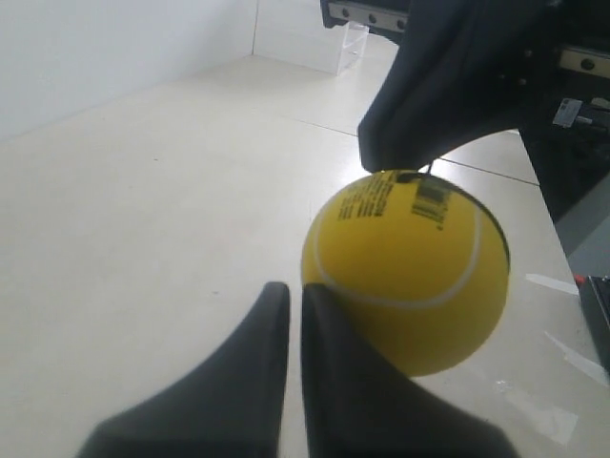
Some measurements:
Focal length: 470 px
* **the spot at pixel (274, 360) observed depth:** 8.2 cm
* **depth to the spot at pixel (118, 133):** 66.4 cm
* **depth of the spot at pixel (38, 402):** 29.8 cm
